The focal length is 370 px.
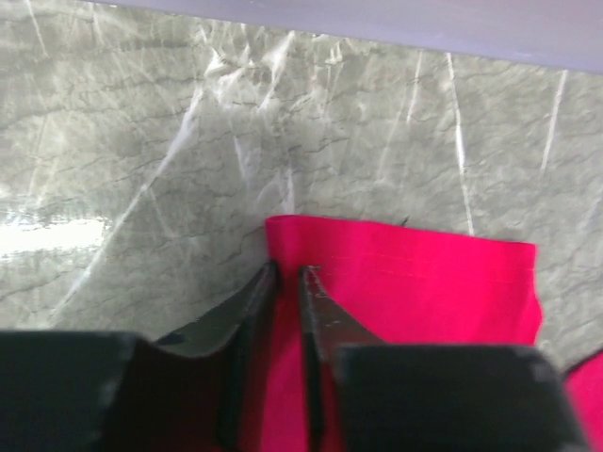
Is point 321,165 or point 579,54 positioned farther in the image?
point 579,54

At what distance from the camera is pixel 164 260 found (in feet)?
0.45

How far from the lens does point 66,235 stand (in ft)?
0.41

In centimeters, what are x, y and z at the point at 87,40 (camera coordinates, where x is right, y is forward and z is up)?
(-7.2, 12.4, 6.4)

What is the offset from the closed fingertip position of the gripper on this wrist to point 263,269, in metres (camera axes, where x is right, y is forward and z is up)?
(-0.008, -0.013, 0.002)

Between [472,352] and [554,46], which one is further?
[554,46]

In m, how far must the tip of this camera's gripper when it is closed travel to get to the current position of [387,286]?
0.05

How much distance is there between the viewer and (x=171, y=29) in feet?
0.44

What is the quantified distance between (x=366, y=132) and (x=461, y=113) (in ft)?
0.20

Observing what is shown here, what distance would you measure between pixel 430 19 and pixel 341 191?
98 mm

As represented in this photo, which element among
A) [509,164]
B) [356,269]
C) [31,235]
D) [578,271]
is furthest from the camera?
[578,271]

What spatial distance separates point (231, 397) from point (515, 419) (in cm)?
5.0

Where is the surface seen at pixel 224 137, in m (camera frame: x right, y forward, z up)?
(-0.029, 0.144, 0.035)

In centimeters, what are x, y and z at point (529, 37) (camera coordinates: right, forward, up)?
(12.9, 20.4, 10.7)

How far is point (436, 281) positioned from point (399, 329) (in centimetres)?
3.1

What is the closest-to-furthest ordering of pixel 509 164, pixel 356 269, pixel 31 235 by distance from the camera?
pixel 31 235 → pixel 356 269 → pixel 509 164

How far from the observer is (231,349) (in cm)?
6.9

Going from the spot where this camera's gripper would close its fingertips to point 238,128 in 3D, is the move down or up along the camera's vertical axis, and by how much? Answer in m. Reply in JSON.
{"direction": "up", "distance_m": 0.057}

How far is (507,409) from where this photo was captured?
0.03 m

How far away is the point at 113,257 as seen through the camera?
131 mm

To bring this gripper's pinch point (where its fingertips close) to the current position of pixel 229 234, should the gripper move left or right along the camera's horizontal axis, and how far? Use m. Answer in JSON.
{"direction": "left", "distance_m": 0.022}

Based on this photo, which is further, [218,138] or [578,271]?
[578,271]

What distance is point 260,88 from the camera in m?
0.15

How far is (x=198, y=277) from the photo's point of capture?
0.468 ft

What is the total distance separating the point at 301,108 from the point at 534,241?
16.3 cm

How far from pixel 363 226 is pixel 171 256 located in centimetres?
8.3

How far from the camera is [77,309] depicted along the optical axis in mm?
127
